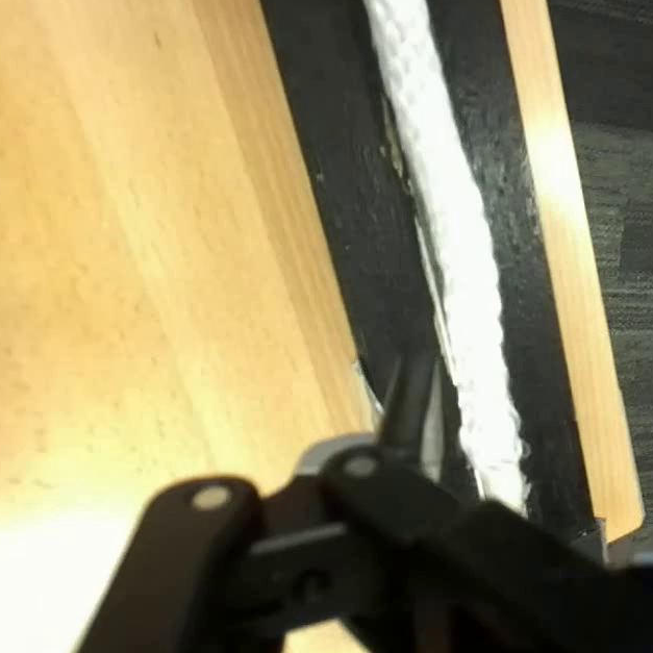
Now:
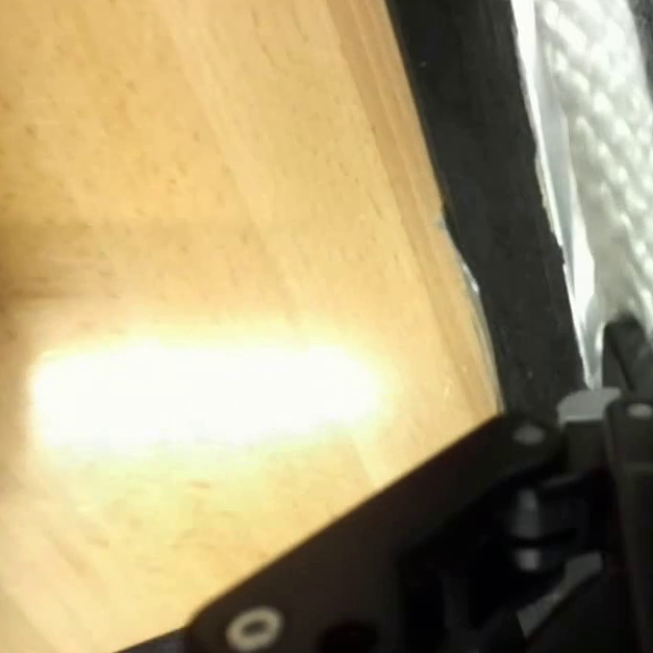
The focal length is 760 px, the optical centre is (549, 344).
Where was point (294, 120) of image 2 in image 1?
[225, 293]
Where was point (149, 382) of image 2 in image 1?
[69, 533]
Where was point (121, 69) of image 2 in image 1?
[77, 254]
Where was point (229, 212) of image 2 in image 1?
[161, 372]
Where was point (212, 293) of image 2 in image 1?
[139, 444]
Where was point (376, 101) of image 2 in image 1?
[296, 277]
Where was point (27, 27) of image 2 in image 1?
out of view
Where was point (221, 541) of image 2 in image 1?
out of view
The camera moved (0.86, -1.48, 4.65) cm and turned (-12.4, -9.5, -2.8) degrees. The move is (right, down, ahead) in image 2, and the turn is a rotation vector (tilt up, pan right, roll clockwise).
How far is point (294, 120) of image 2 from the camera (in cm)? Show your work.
In image 1: (225, 293)
Lens distortion: small
Corrected for the turn = (225, 293) rotated by (12.4, 9.5, 2.8) degrees = (363, 117)
Disparity in x = 363 - 294 = 69 px
Pixels from centre = 363 - 549 = -186 px
Depth = (focal length * move right - pixels from centre * move ahead) / disparity = (760 * 0.86 - (-186) * 4.65) / 69 = (653.6 - (-864.9)) / 69 = 1518.5 / 69 = 22.0 cm
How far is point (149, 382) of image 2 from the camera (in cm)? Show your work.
In image 1: (69, 533)
Lens distortion: small
Corrected for the turn = (69, 533) rotated by (12.4, 9.5, 2.8) degrees = (236, 338)
Disparity in x = 236 - 149 = 87 px
Pixels from centre = 236 - 549 = -313 px
Depth = (focal length * move right - pixels from centre * move ahead) / disparity = (760 * 0.86 - (-313) * 4.65) / 87 = (653.6 - (-1455.45)) / 87 = 2109.05 / 87 = 24.2 cm
